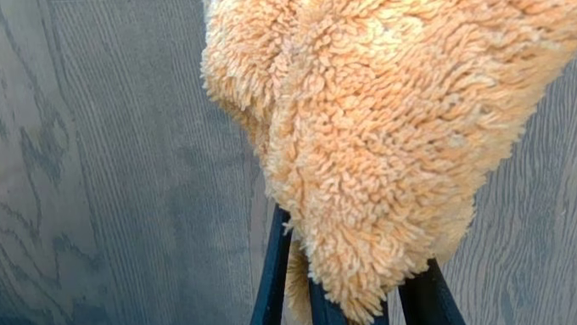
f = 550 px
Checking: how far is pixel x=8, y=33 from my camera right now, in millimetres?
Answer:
402 mm.
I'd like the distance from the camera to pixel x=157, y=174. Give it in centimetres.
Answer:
44.2 cm.
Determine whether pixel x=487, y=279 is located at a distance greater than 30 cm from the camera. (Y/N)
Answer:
Y.
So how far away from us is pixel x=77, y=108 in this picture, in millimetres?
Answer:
422 mm.
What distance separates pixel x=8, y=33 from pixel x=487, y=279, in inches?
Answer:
17.2 in.
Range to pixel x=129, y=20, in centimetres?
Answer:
39.8 cm.
